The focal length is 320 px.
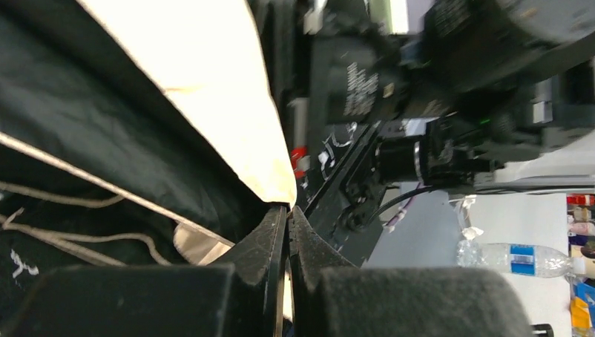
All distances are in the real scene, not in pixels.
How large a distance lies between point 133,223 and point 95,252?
1.02 inches

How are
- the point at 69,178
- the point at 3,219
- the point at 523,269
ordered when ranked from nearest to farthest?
1. the point at 3,219
2. the point at 69,178
3. the point at 523,269

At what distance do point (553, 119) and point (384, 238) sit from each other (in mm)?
295

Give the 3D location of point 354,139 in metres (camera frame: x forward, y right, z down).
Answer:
(0.408, 0.071, -0.037)

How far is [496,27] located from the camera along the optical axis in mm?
135

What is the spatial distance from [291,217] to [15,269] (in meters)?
0.143

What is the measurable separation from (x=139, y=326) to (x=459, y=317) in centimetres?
3.1

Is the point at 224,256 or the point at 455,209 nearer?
the point at 224,256

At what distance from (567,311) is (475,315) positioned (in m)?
2.867

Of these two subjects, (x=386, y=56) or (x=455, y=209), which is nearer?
(x=386, y=56)

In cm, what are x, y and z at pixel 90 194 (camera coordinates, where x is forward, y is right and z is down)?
(17.9, -11.8, 1.5)

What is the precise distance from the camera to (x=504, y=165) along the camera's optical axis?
31.6 centimetres

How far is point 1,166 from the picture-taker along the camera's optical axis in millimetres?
150

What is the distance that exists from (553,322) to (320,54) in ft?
8.887

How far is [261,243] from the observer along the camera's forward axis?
96 millimetres

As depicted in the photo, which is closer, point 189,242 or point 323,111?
point 323,111

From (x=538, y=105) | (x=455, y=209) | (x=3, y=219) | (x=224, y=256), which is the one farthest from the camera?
(x=455, y=209)

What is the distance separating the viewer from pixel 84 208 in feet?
0.579

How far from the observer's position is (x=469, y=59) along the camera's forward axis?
0.156 meters

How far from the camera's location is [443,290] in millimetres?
32

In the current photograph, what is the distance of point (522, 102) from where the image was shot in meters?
0.198

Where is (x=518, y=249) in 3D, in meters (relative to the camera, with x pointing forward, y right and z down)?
(0.691, 0.477, 0.175)

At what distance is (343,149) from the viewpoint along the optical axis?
38.7cm
